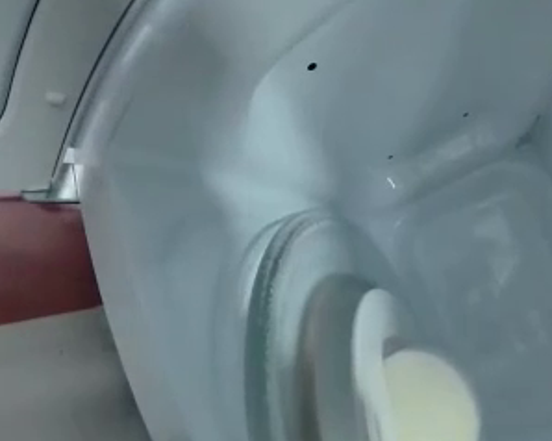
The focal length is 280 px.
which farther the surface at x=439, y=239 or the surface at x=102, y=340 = the surface at x=439, y=239
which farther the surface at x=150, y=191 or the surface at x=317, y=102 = the surface at x=317, y=102
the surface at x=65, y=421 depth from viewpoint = 6.3 cm
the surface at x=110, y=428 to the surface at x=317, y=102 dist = 16.3 cm
